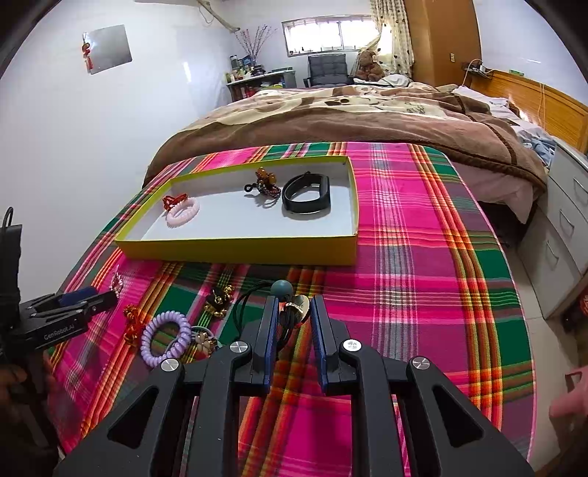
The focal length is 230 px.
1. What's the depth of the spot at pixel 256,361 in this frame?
Approximately 7.1 cm.
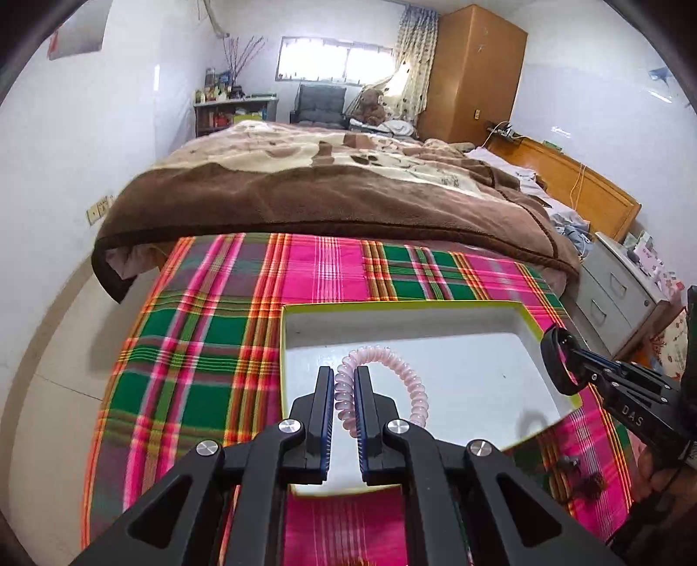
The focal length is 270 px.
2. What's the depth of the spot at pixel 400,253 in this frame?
Approximately 36.7 cm.
